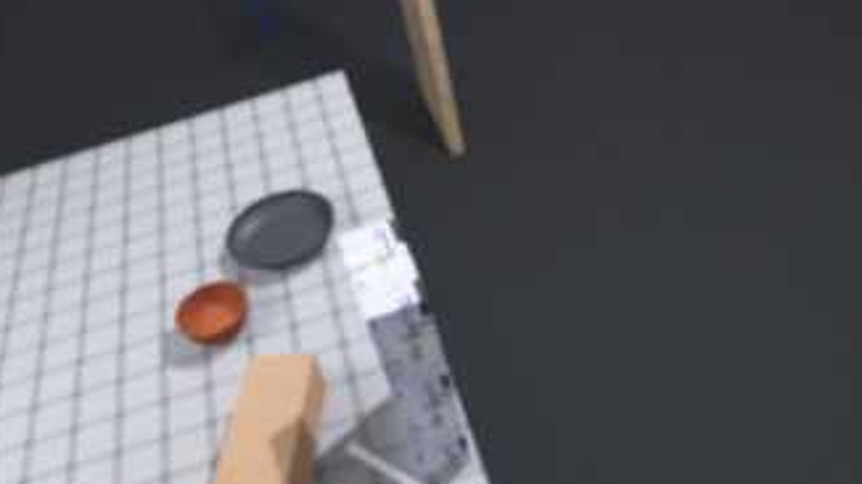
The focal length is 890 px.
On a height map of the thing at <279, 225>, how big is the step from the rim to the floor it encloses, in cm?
2
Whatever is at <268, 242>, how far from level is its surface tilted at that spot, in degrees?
0
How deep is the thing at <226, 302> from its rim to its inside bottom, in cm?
2
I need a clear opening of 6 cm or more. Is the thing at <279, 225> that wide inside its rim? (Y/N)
Y
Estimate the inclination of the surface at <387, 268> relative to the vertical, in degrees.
90
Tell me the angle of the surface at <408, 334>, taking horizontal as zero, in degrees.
90
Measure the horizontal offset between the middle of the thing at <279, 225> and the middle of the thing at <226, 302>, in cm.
14
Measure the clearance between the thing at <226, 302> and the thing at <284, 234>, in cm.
3
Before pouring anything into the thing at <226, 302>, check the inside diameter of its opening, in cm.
8
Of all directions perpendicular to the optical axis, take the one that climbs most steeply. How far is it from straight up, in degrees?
41
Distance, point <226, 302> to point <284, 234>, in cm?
12
